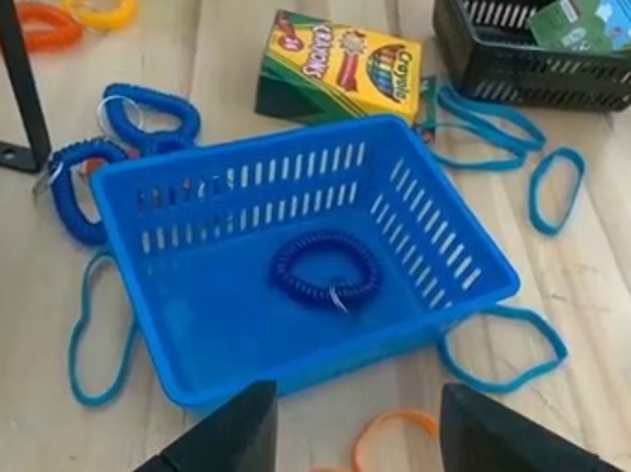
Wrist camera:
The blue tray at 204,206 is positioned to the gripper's left.
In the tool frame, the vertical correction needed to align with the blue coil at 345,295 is 2 inches down.
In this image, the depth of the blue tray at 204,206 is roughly 11 inches.
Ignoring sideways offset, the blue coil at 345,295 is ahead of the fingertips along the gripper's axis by 7 inches.
